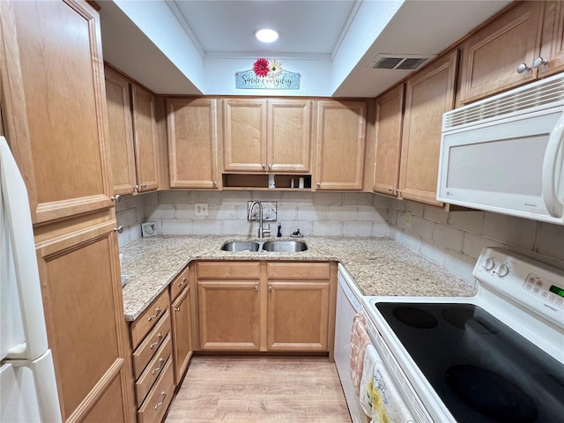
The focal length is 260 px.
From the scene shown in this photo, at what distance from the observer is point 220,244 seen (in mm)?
2271

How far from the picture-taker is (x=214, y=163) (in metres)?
2.22

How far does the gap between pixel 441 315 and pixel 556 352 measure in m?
0.36

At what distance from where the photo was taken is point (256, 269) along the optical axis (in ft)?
6.61

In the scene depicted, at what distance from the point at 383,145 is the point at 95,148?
6.17 feet

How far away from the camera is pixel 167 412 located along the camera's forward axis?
5.42 feet

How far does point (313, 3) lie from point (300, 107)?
2.53ft

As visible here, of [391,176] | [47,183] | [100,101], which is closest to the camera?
[47,183]

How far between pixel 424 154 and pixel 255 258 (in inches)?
53.1

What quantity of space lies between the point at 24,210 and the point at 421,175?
169 cm

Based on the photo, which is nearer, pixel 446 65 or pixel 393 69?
pixel 446 65

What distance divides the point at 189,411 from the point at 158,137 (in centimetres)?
202

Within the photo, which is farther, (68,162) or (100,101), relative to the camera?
(100,101)

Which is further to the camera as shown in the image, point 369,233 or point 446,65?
point 369,233

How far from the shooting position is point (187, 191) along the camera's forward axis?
2498mm

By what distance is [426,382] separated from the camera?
0.79 metres

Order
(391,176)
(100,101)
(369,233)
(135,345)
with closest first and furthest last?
(100,101) < (135,345) < (391,176) < (369,233)

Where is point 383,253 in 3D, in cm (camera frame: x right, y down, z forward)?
(82, 34, 206)

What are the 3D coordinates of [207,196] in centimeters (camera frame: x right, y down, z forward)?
(-73, -14, 251)

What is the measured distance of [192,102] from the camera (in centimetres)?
216

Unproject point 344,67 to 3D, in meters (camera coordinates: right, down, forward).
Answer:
(0.43, -1.00, 1.77)

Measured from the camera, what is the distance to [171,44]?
149cm

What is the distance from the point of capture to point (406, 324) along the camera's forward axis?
3.57 feet
